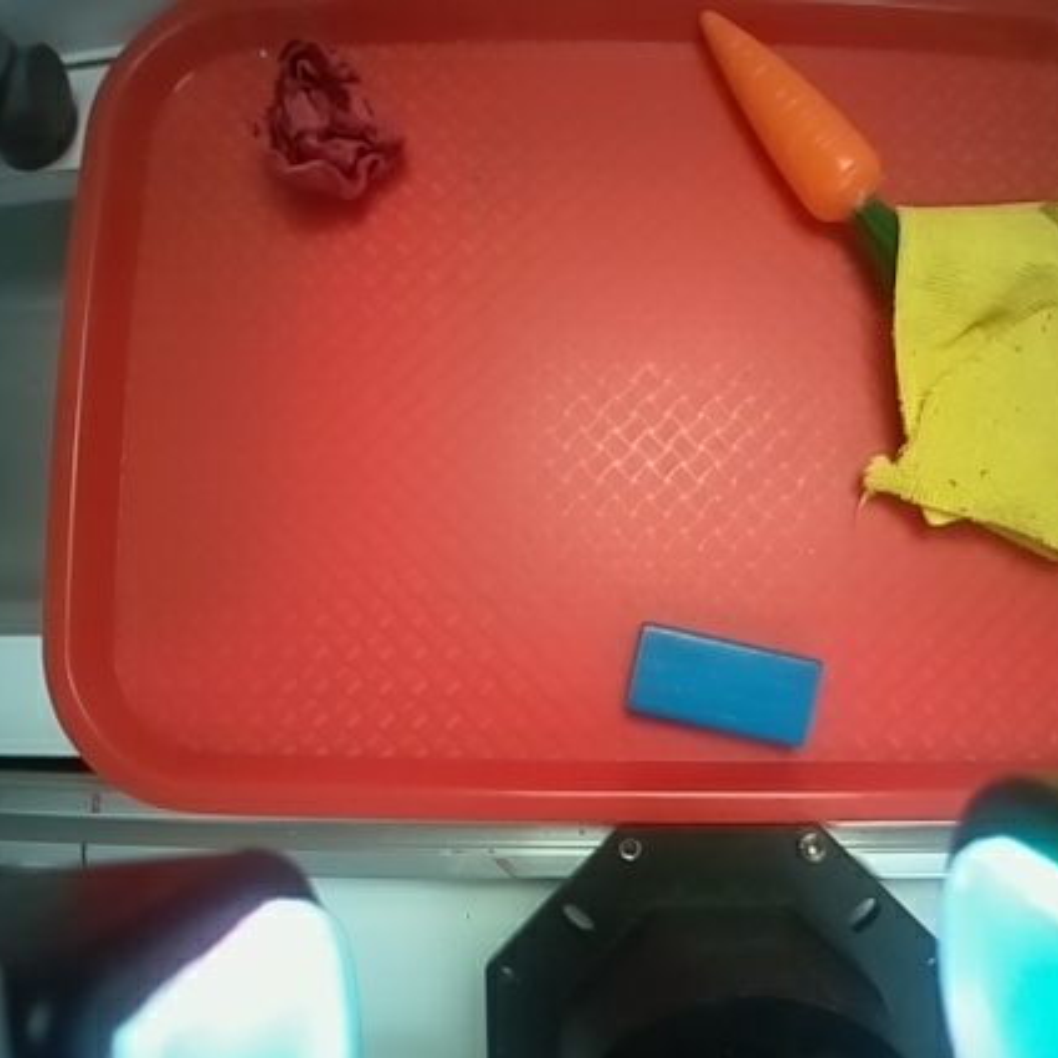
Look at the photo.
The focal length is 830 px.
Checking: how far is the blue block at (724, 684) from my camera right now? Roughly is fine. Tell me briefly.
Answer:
About 28 cm.
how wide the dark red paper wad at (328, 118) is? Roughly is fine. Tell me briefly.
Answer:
4 cm wide.
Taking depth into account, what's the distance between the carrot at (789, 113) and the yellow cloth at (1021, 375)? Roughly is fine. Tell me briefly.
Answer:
Around 12 cm, point to point.
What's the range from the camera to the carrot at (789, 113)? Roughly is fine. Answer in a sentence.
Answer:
Its depth is about 28 cm.
